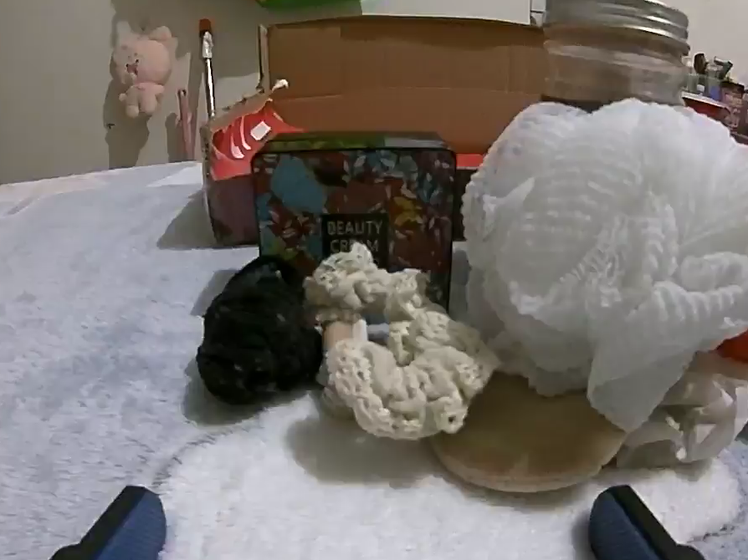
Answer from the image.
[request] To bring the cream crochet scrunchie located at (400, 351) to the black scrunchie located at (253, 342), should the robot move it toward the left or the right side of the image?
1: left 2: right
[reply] 1
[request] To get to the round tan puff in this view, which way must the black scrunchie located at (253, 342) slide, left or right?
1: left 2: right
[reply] 2
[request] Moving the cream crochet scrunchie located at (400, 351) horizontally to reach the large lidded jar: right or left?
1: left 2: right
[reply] 2
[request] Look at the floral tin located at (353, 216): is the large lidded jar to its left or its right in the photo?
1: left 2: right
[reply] 2
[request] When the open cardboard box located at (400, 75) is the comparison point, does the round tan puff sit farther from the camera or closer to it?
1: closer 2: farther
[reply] 1
